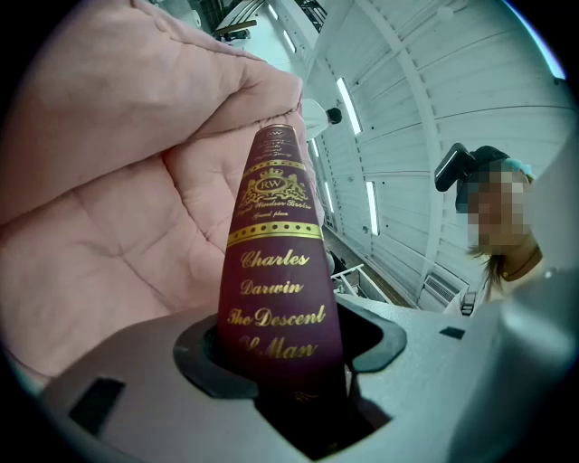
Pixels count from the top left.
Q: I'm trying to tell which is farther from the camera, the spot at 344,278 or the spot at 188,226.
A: spot at 344,278
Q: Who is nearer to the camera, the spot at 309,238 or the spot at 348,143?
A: spot at 309,238
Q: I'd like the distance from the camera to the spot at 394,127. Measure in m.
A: 1.61
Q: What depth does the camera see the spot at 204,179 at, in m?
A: 0.29
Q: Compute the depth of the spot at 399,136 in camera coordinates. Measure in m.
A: 1.62
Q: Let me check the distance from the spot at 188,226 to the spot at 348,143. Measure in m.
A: 4.02
